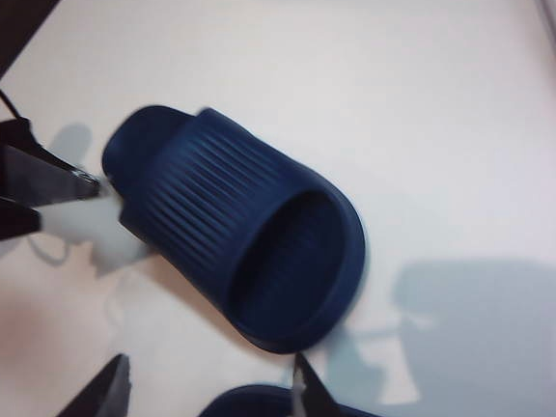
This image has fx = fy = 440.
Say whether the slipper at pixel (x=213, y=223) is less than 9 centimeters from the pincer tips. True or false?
false
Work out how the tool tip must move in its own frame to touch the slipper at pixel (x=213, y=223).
1.7 centimeters to the left / 6.8 centimeters down / 14.7 centimeters forward
